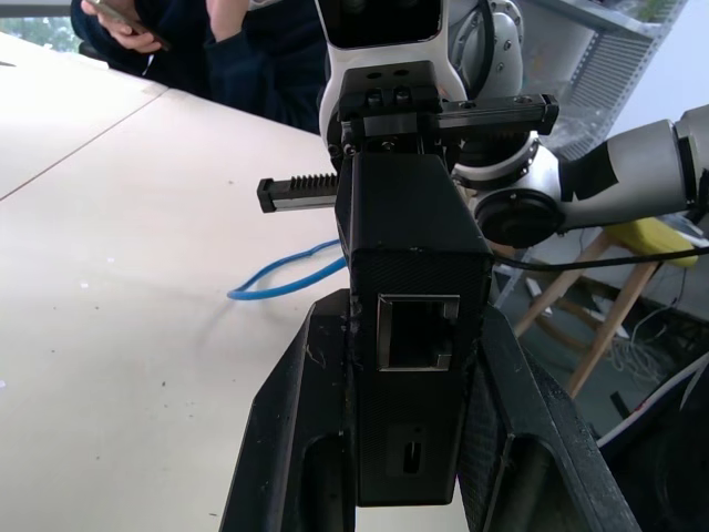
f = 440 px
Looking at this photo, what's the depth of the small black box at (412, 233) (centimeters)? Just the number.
6.9
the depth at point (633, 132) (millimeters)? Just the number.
290
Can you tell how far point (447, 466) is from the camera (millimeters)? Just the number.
78
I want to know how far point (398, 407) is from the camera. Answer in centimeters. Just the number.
7.4
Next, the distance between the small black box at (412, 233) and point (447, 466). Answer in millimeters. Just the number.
43
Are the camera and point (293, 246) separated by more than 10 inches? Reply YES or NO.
YES
